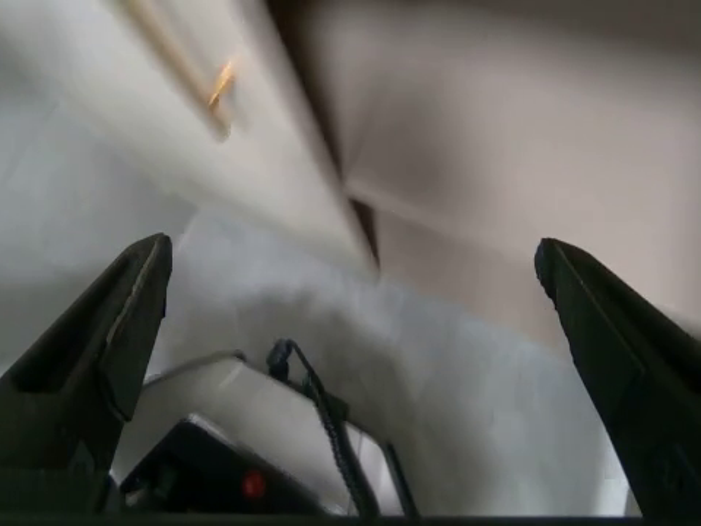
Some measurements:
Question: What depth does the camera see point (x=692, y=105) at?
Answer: 41.7 centimeters

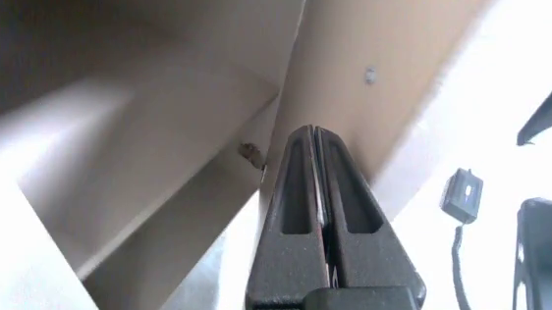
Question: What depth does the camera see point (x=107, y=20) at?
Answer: 55.7 centimeters

